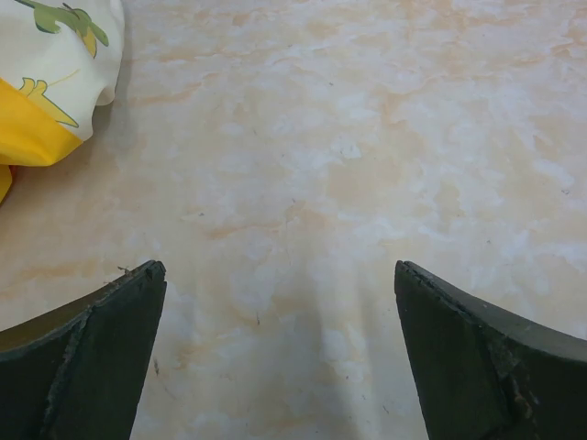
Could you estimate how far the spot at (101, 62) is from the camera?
0.255 meters from the camera.
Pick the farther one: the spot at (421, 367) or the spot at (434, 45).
I'd go with the spot at (434, 45).
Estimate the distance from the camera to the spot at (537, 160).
0.257 meters.
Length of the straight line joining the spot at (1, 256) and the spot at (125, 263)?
Around 0.079 meters.
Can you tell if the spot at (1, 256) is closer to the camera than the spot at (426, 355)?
No.
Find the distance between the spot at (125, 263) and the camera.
The depth is 0.226 meters.
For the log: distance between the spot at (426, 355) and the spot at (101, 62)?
Around 0.258 meters.
